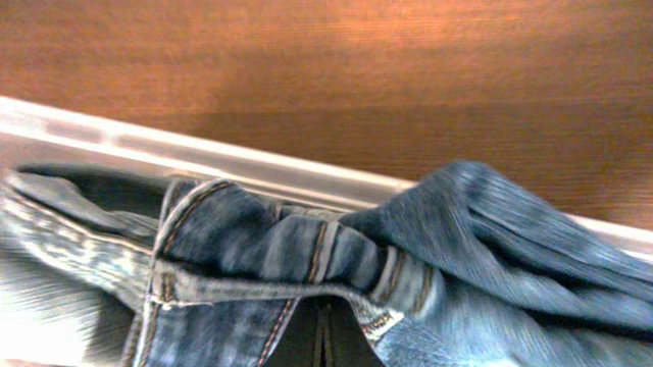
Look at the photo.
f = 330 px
Query: Depth reading at pixel (289, 100)? Answer in a sentence.
Result: It's about 22.3 cm away.
Query: In this picture, how far from the camera is pixel (535, 120)? Answer in a sentence.
Result: The depth is 21.9 cm.
Query: What's the depth to pixel (70, 153)? Tell me briefly.
Result: Maybe 22.6 cm.
